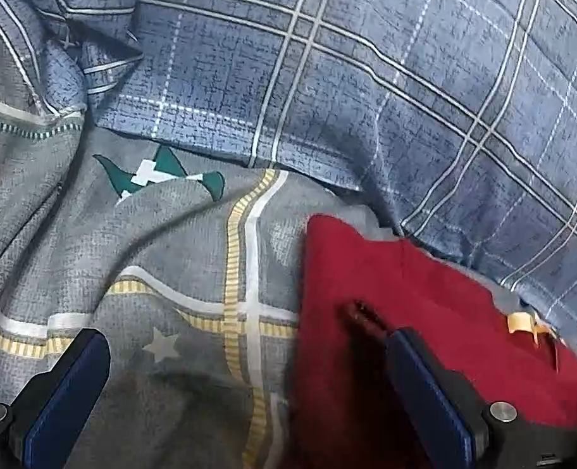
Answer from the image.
Prompt: From the camera, how far is the spot at pixel [362, 126]?
A. 50.7 inches B. 17.6 inches C. 29.9 inches D. 10.4 inches
Response: D. 10.4 inches

Prompt: How far is the spot at pixel [266, 259] from me, looking through this camera?
A. 8.7 inches B. 14.0 inches
Response: A. 8.7 inches

Prompt: Kindly provide the distance between the spot at pixel [362, 126] and the spot at pixel [266, 259].
A. 2.8 inches B. 1.1 inches C. 1.7 inches D. 4.6 inches
Response: D. 4.6 inches

Prompt: Let me know the depth of the spot at pixel [479, 307].
A. 5.2 inches B. 11.3 inches
Response: B. 11.3 inches

Prompt: does the spot at pixel [245, 366] exceed 14 inches in distance from the camera
A. Yes B. No
Response: B. No

Prompt: between the spot at pixel [556, 63] and the spot at pixel [464, 457] which is further from camera
A. the spot at pixel [556, 63] B. the spot at pixel [464, 457]
Response: A. the spot at pixel [556, 63]

